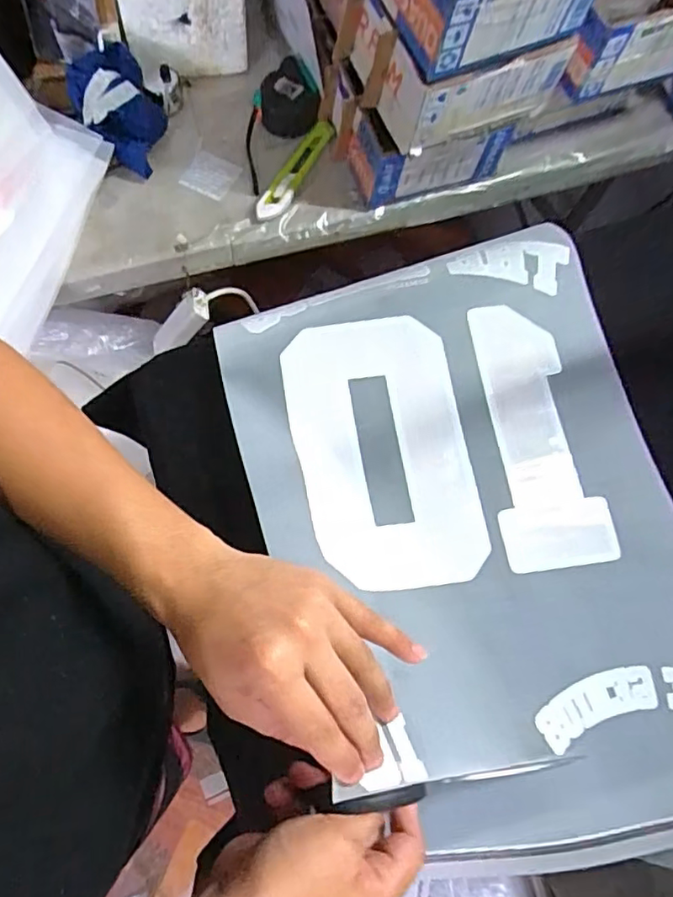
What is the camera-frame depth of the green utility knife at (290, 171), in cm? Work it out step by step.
Opposite edges: (331, 123), (260, 222)
Physical span across the line of sight ≈ 14.1 cm
Apparent span = √((331 - 260)² + (222 - 123)²) = 122 px
Focal length ≈ 570 px
Distance = focal length · physical span / apparent span = 570 · 14.1 / 122 = 65.9 cm
